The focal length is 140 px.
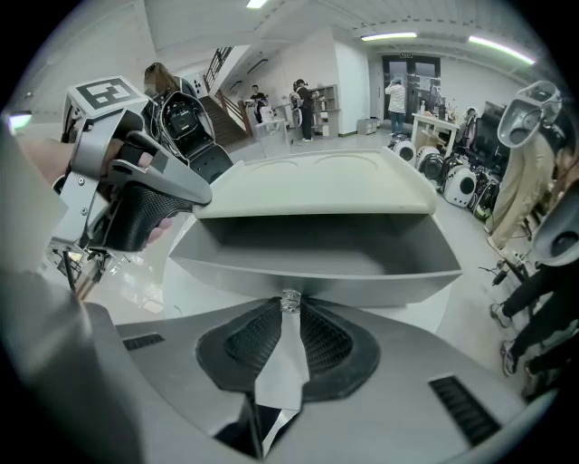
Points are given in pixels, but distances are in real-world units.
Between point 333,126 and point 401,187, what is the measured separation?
402.2cm

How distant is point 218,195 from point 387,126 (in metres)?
6.713

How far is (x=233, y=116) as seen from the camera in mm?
4275

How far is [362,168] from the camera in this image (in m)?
0.144

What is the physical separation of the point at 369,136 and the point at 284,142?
4358 mm

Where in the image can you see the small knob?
(289, 301)

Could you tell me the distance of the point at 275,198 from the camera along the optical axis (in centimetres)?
12.7

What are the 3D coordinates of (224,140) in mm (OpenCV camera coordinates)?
(-2289, -3062, 3885)

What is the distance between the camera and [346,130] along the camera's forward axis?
3118mm

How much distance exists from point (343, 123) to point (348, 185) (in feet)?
13.717

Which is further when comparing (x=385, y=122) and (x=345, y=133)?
(x=385, y=122)

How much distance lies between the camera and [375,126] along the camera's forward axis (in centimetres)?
326.2

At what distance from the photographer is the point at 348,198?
10.9 cm

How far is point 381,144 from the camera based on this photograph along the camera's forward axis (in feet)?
8.111

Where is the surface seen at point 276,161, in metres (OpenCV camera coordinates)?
(-0.025, -0.112, 0.207)

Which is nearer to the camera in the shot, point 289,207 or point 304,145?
point 289,207

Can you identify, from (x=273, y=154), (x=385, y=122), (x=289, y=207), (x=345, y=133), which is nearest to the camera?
(x=289, y=207)

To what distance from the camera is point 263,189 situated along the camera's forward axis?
145 millimetres
